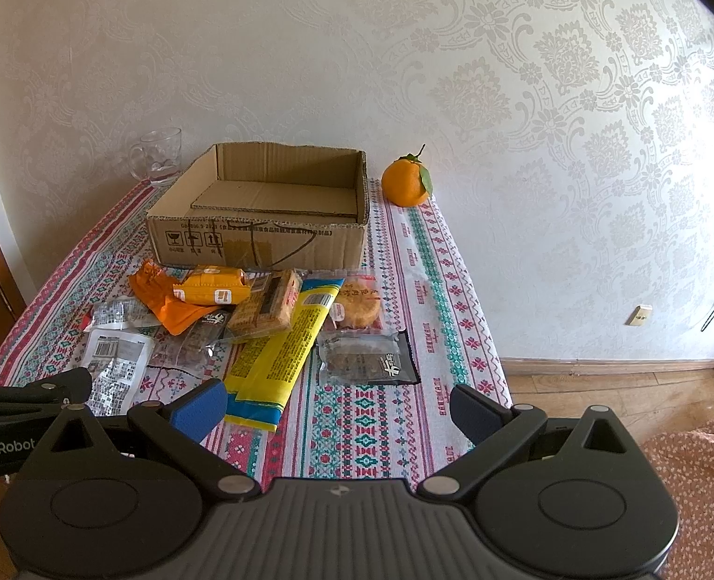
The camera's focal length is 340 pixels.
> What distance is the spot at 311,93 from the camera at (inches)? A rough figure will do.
It's 21 inches away.
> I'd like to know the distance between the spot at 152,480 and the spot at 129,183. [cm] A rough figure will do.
About 75 centimeters apart.
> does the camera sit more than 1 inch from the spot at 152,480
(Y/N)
Y
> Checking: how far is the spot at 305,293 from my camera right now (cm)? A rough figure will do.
That's 34 centimeters.
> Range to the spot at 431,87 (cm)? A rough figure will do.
The spot at 431,87 sits about 52 centimeters away.
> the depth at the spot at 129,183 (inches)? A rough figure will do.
The spot at 129,183 sits about 23 inches away.
